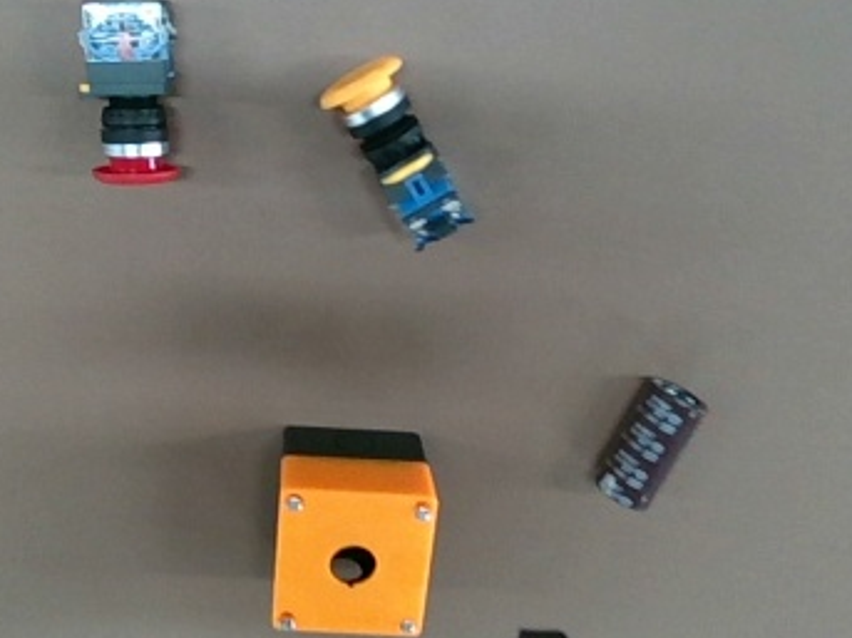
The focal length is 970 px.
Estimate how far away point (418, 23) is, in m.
0.424
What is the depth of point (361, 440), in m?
0.484
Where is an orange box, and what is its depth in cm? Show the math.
Pixel: (358, 500)
Edges: (351, 631), (362, 431)
Span in the image = sqrt((362 - 351)^2 + (631 - 431)^2) = 200 px
Physical span ≈ 9.7 cm
Distance = focal length * physical span / span in the image = 970 * 9.7 / 200 = 47.0 cm
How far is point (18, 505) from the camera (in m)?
0.508
